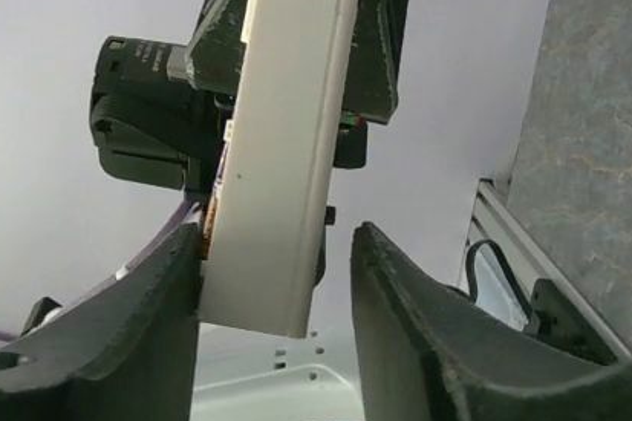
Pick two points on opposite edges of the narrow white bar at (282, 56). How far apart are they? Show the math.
Real size: about 2.0 cm
Edges: (246, 50), (344, 66)
Apparent size = sqrt((344 - 246)^2 + (66 - 50)^2) = 99 px
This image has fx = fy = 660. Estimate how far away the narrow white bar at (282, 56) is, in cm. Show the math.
Depth = focal length * real size / apparent size = 660 * 2.0 / 99 = 13.3 cm
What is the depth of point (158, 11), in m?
0.688
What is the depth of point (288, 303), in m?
0.127
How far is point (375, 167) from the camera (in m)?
0.733
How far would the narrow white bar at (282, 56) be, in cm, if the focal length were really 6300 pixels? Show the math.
Depth = focal length * real size / apparent size = 6300 * 2.0 / 99 = 127.3 cm
